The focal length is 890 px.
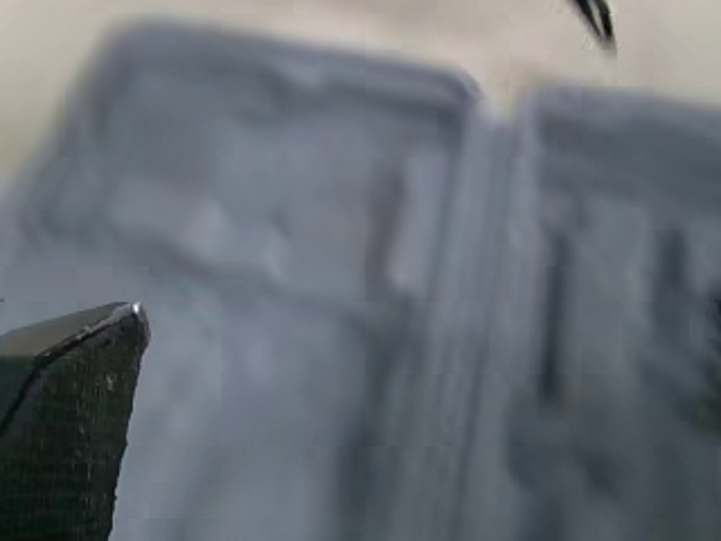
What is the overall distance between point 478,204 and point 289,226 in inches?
2.07

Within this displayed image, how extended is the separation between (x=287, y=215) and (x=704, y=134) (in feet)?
0.42

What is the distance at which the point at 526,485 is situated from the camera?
204 millimetres

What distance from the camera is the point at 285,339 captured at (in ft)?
0.74

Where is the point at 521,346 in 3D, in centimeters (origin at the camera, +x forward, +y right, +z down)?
(22.0, 4.0, 1.9)

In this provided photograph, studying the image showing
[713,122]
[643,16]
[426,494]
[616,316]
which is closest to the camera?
[426,494]

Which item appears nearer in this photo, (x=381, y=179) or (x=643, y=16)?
(x=381, y=179)

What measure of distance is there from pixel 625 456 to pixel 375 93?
0.431 ft

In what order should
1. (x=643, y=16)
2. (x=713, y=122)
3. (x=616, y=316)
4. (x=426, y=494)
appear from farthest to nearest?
(x=643, y=16) → (x=713, y=122) → (x=616, y=316) → (x=426, y=494)

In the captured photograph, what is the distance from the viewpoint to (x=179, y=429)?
20.9 centimetres

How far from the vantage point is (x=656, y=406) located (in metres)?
0.22

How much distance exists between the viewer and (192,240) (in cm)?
23.9

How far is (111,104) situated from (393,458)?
0.14 m

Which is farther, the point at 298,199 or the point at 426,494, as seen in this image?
the point at 298,199

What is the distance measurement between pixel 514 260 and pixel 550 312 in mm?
16

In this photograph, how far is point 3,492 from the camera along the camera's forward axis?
0.07 meters

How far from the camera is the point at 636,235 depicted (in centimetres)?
24.4

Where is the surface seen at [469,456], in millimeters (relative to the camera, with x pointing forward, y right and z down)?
(200, 24, 42)

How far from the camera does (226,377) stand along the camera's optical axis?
218mm

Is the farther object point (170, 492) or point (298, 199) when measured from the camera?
point (298, 199)

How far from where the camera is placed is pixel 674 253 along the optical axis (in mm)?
245

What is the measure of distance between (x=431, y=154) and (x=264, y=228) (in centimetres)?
5.4

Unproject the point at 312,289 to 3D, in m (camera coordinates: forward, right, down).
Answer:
(0.234, -0.013, 0.005)
